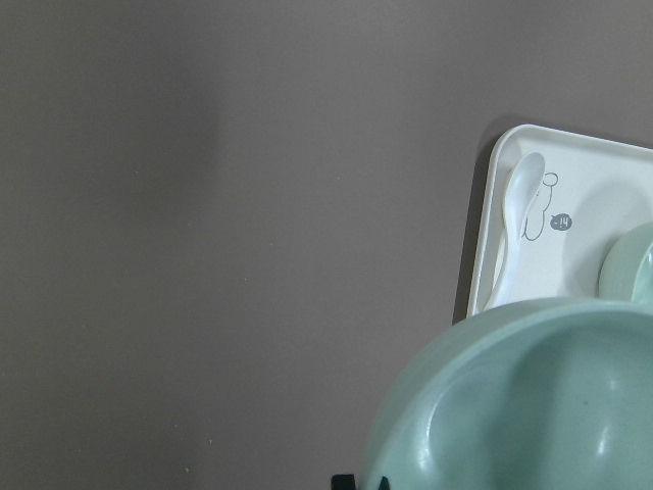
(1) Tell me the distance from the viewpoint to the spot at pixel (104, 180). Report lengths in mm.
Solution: The spot at pixel (104, 180) sits about 281 mm away.
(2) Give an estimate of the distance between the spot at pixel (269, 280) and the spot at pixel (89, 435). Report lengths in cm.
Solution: Somewhere around 15.0 cm.
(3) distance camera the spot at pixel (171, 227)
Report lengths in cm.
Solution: Depth: 30.1 cm.
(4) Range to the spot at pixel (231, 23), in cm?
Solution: Close to 29.7 cm.
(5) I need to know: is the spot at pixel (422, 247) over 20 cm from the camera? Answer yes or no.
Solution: Yes.
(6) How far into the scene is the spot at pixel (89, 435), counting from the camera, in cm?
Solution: That's 30.0 cm.
